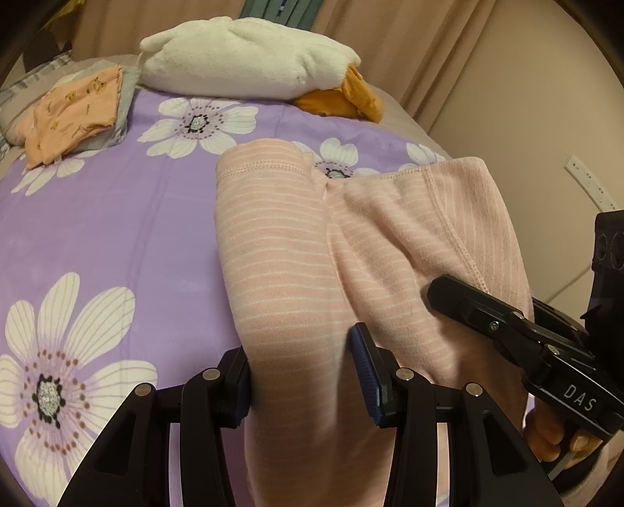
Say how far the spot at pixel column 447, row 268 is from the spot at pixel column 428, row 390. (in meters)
I'd say 0.068 m.
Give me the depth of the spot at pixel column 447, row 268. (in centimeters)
I'd say 11.0 cm.
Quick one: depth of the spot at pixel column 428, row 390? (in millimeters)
The spot at pixel column 428, row 390 sits about 65 mm away.
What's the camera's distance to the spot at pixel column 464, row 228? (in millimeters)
Around 113 mm.
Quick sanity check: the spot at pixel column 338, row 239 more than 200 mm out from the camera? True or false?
false
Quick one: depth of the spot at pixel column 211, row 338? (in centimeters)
The depth is 18.7 cm.
